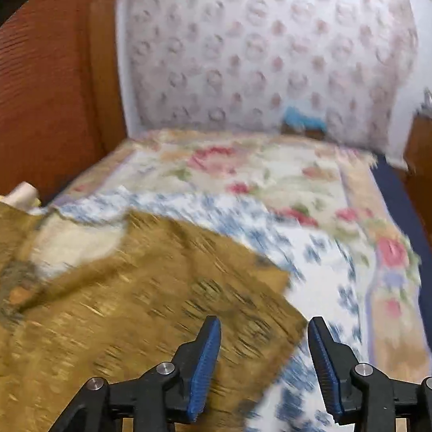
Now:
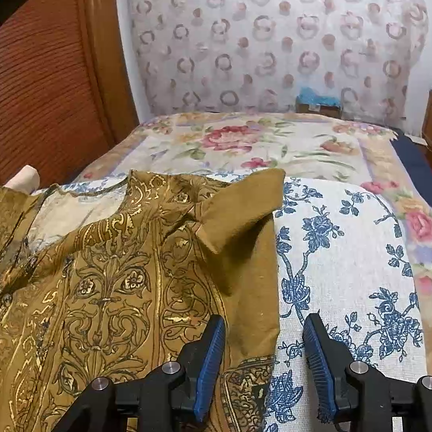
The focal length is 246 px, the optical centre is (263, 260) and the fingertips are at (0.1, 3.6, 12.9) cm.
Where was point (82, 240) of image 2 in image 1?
[89, 272]
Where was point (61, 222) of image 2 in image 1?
[65, 249]
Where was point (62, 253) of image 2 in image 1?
[72, 282]
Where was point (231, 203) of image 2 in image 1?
[220, 251]
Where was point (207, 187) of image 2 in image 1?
[199, 236]
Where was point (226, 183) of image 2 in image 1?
[215, 234]
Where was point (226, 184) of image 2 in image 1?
[215, 234]
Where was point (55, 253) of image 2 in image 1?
[66, 282]
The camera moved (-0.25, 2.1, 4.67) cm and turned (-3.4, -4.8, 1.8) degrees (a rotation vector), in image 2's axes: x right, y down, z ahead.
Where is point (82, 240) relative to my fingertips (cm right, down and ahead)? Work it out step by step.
In image 1: (89, 272)
Lens distortion: large, but it mostly cancels out here
With the camera's turn undone = (89, 272) rotated by (3.4, 4.8, -1.8) degrees = (119, 262)
Shift in x = 119 - 82 = 37 px
Pixels from centre = 119 - 263 = -144 px
Depth = (focal length * move right - pixels from centre * move ahead) / shift = (246 * (-0.25) - (-144) * 4.67) / 37 = (-61.5 - (-672.48)) / 37 = 610.98 / 37 = 16.5 cm
Right of the camera ≈ -15.3 cm
Down from the camera ≈ -1.7 cm
Offset = (right, down, depth) - fingertips = (-15.3, -1.7, 16.5) - (0.1, 3.6, 12.9) = (-15.4, -5.3, 3.6) cm
Would closing now pinch that exact spot? no
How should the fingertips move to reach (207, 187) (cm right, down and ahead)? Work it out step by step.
In image 1: (199, 236)
Lens distortion: small
With the camera's turn undone = (199, 236) rotated by (3.4, 4.8, -1.8) degrees = (219, 223)
Shift in y = 223 - 187 = 36 px
Pixels from centre = 223 - 260 = -37 px
Depth = (focal length * move down - pixels from centre * move ahead) / shift = (246 * 2.1 - (-37) * 4.67) / 36 = (516.6 - (-172.79)) / 36 = 689.39 / 36 = 19.1 cm
Right of the camera ≈ -4.6 cm
Down from the camera ≈ -6.0 cm
Offset = (right, down, depth) - fingertips = (-4.6, -6.0, 19.1) - (0.1, 3.6, 12.9) = (-4.7, -9.6, 6.2) cm
Would closing now pinch that exact spot? no
